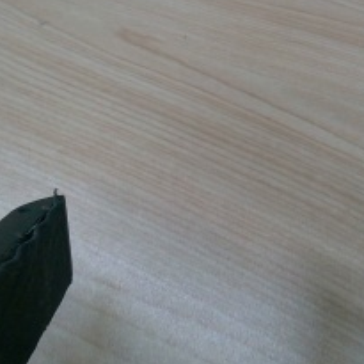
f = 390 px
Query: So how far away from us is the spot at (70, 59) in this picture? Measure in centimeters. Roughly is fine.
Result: Around 17 centimetres
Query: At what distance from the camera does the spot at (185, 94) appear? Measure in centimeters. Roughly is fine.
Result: Around 16 centimetres
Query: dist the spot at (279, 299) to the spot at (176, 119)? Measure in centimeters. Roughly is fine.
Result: Around 8 centimetres
